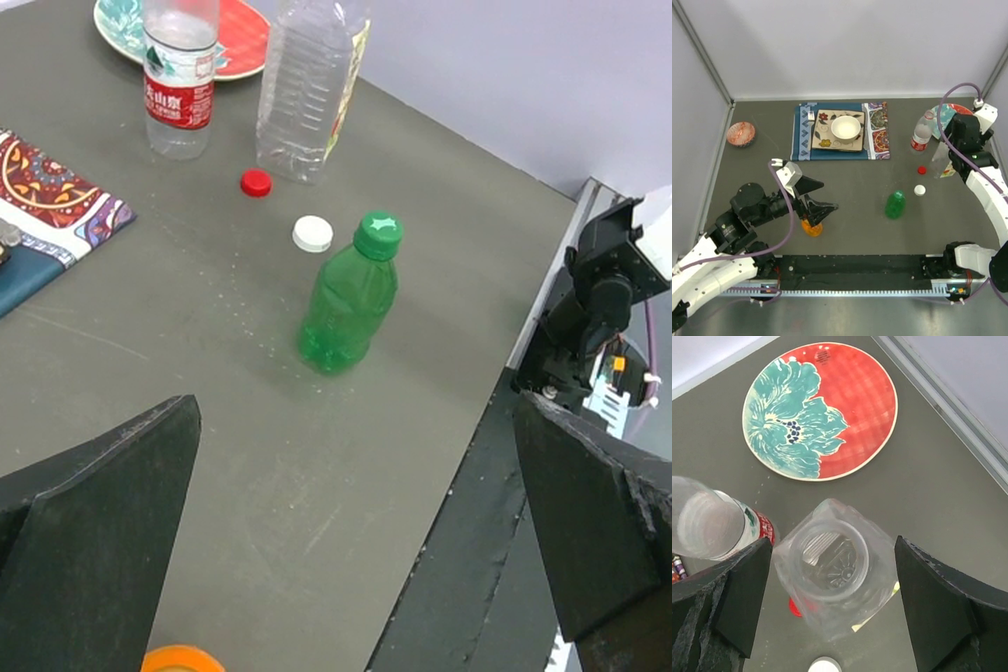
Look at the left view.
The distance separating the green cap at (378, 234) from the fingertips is 228mm.
